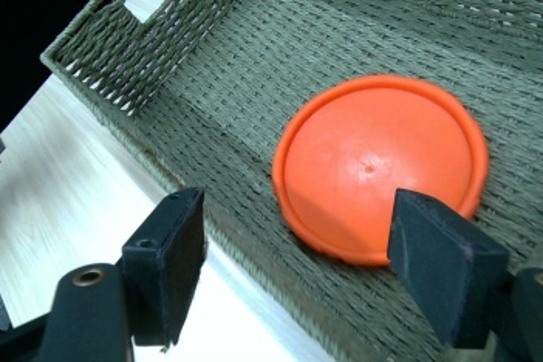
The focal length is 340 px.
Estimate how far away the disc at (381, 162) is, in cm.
23.7
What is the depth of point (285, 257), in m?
0.267
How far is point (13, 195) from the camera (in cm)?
45.5
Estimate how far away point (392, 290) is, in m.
0.231
